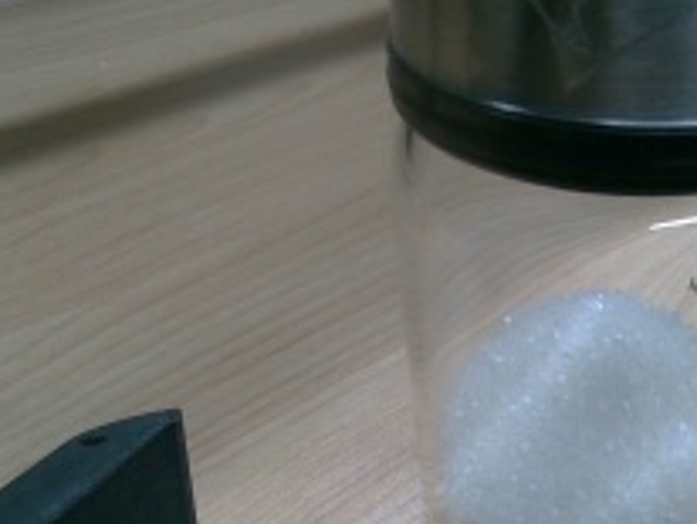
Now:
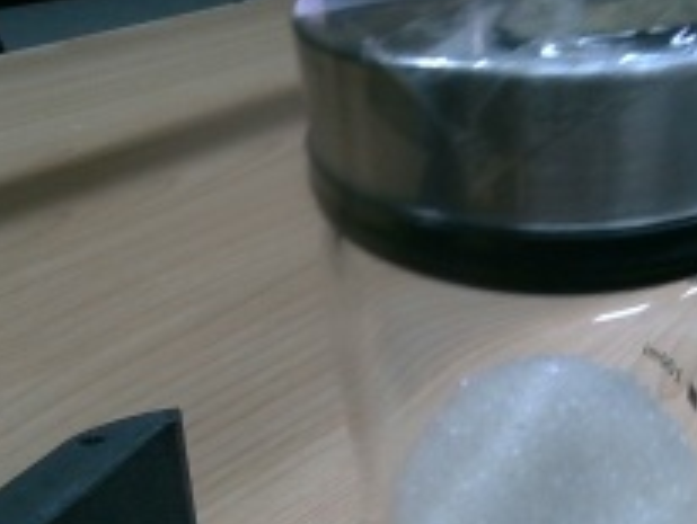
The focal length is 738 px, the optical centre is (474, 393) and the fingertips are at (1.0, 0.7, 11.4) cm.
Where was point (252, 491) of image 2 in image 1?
[295, 418]
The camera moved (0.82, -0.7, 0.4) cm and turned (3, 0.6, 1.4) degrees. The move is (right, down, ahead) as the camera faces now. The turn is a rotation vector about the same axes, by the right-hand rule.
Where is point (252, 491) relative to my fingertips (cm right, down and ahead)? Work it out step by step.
Match in image 1: (295, 418)
Lens distortion: small
With the camera's turn undone = (295, 418) rotated by (-3, -0.6, -1.4) degrees = (287, 461)
Parallax in x = 287 - 252 = 35 px
Pixels from centre = 287 - 474 = -187 px
Depth = (focal length * move right - pixels from centre * move ahead) / parallax = (738 * 0.82 - (-187) * 0.4) / 35 = (605.16 - (-74.8)) / 35 = 679.96 / 35 = 19.4 cm
Right of the camera = (x - centre x) * depth / focal length = (252 - 474) * 19.4 / 738 = -5.8 cm
Down from the camera = (y - centre y) * depth / focal length = (491 - 393) * 19.4 / 738 = 2.6 cm
From the fingertips = (right, down, depth) - fingertips = (-5.8, 2.6, 19.4) - (1.0, 0.7, 11.4) = (-6.8, 1.9, 8.0) cm
Would closing now pinch that exact spot? no
